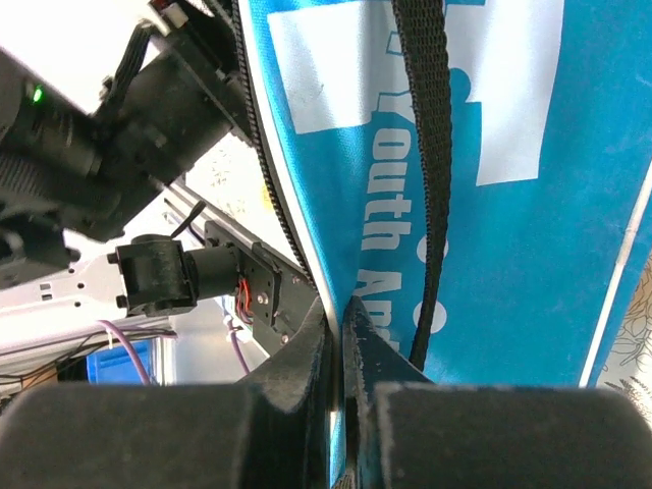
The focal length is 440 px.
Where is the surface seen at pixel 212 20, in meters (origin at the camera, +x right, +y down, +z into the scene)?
(-0.057, -0.113, 0.224)

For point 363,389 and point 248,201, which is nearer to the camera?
point 363,389

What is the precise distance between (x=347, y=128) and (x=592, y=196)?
0.130m

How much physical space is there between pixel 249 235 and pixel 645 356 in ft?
1.414

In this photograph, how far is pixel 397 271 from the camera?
141 millimetres

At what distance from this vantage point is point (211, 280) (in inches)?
20.86

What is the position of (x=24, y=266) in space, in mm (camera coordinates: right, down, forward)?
(-167, 12, 248)

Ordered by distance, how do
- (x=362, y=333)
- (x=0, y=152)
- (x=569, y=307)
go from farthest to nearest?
(x=569, y=307) > (x=0, y=152) > (x=362, y=333)

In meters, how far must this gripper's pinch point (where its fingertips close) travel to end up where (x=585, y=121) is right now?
0.128

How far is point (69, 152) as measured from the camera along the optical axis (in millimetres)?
201

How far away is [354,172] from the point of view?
121 mm

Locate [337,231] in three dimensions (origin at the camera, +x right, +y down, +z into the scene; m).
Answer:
(0.003, -0.003, 0.123)

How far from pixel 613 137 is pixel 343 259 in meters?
0.137

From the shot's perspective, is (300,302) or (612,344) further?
(300,302)

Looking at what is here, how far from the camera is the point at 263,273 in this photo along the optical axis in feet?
1.684

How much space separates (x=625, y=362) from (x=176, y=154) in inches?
10.33

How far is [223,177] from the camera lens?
58.8 centimetres

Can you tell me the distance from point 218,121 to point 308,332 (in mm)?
179

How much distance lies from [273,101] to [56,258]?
0.214 meters

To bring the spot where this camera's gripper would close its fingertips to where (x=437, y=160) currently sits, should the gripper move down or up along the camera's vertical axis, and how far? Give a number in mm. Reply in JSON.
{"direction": "up", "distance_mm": 44}

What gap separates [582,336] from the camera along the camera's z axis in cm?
19.9

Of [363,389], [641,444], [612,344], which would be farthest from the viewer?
[612,344]

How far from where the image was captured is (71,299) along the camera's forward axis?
0.434 meters

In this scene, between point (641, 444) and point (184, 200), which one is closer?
point (641, 444)

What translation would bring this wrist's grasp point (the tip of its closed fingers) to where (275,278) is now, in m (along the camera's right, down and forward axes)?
(-0.060, 0.018, 0.346)

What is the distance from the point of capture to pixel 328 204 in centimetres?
11.9

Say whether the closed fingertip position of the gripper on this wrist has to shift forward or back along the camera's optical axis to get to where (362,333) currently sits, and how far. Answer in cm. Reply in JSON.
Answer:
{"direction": "back", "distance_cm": 4.4}
